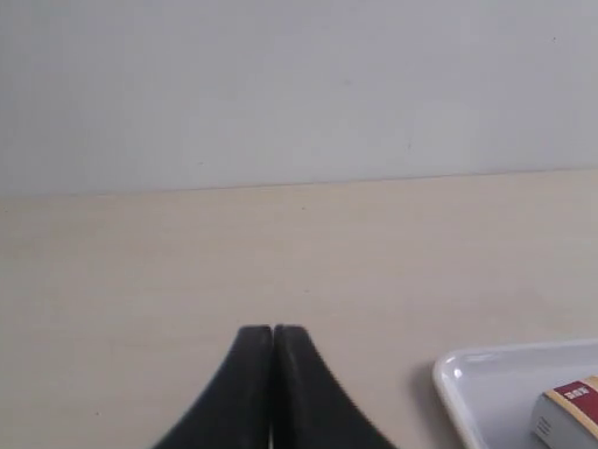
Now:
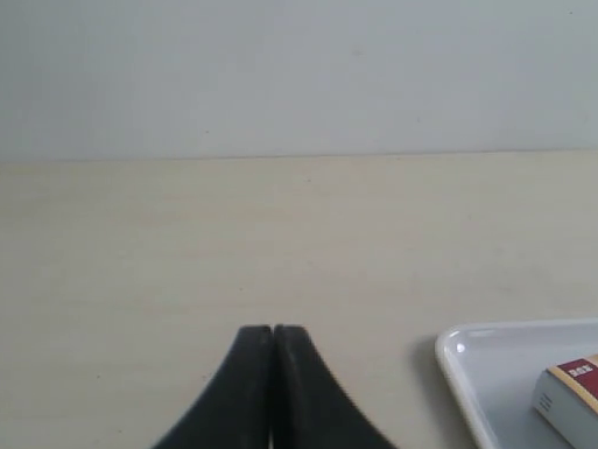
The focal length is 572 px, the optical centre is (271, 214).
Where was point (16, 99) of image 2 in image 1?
[14, 137]
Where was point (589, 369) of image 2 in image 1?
[585, 391]
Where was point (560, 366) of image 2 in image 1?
[556, 389]
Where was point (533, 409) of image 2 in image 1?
[532, 434]
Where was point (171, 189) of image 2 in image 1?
[168, 221]
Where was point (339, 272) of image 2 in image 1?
[336, 300]
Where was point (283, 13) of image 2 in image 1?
[274, 47]
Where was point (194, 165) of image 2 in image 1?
[189, 196]
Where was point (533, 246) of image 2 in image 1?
[527, 269]
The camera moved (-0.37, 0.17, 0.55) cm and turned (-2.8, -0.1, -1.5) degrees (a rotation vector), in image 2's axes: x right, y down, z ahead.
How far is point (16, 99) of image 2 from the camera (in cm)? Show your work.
Match in image 1: (14, 137)
Lens distortion: small
Corrected for the turn = (14, 137) rotated by (2.8, 0.1, 1.5) degrees = (16, 102)
Parallax in y = 102 − 99 = 3 px, too small to triangulate
Depth ≈ 63.4 cm
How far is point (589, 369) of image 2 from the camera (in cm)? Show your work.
Match in image 1: (585, 391)
Lens distortion: small
Corrected for the turn = (585, 391) rotated by (2.8, 0.1, 1.5) degrees = (578, 369)
Parallax in x = 578 − 589 = -11 px
Pixels from centre = 578 − 271 = 307 px
Depth = (focal length × move right − pixels from centre × move ahead) ÷ parallax = (572 × (-0.37) − 307 × 0.55) ÷ (-11) = (-211.64 − 168.85) ÷ (-11) = -380.49 ÷ (-11) = 34.6 cm
